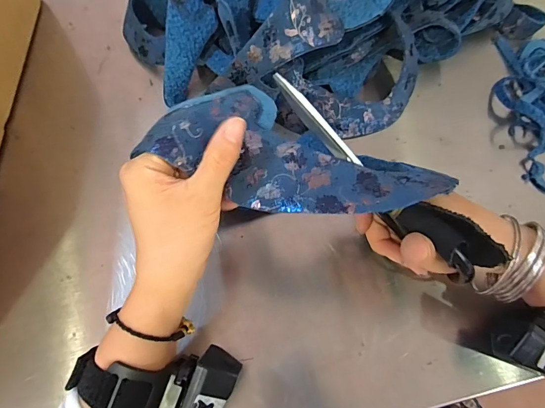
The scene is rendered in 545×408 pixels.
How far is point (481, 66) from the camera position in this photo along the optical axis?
1.584 feet

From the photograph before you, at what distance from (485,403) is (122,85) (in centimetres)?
133.5

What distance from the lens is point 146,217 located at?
0.227 meters

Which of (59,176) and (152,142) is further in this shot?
(59,176)

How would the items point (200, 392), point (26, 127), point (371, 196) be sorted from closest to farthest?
point (371, 196)
point (200, 392)
point (26, 127)

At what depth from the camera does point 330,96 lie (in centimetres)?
38.8

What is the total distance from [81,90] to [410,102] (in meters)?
0.386

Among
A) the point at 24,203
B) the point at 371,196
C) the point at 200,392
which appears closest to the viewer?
the point at 371,196

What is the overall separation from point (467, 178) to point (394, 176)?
194 millimetres

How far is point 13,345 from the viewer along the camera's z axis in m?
0.317

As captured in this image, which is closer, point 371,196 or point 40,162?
point 371,196

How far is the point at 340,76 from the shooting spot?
402 mm

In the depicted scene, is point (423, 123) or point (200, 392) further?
point (423, 123)

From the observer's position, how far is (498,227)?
0.259 meters

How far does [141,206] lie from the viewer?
0.229m

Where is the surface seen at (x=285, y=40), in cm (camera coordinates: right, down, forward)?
(1.1, -14.5, 32.6)

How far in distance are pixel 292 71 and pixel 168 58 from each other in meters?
0.141

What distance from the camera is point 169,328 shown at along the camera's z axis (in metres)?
0.236

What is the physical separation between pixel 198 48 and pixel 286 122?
12.5 centimetres

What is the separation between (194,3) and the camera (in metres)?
0.380

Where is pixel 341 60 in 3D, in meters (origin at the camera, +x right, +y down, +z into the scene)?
(0.077, -0.159, 0.408)

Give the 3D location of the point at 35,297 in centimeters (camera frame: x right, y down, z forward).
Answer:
(-21.7, 8.6, 33.7)

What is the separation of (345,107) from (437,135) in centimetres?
11.1
